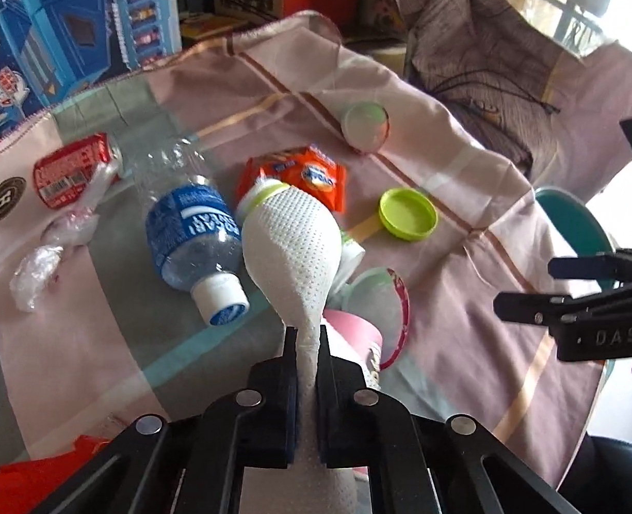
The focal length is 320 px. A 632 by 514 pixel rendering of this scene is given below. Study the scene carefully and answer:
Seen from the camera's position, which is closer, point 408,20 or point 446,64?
point 408,20

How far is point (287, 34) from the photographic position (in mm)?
410

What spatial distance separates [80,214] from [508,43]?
89.5 cm

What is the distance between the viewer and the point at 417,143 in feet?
1.125

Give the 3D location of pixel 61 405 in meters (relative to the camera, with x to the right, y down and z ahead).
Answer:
(-0.188, 0.112, 0.160)

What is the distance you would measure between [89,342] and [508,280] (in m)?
0.364

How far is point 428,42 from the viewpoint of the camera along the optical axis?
50.3 centimetres

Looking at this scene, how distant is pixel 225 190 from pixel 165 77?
262 mm

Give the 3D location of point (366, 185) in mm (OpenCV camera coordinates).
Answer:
(50, -71, 307)

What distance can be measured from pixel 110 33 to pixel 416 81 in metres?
0.561

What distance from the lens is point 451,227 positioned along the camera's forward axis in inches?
11.29

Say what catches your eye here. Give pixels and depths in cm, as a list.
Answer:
- paper towel [294, 253]: 12.5 cm

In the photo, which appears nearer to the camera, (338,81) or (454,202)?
(454,202)

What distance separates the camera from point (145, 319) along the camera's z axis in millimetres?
209

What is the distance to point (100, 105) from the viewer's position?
0.333 metres

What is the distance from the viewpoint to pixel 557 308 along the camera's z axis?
12.1cm

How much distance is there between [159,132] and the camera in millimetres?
329
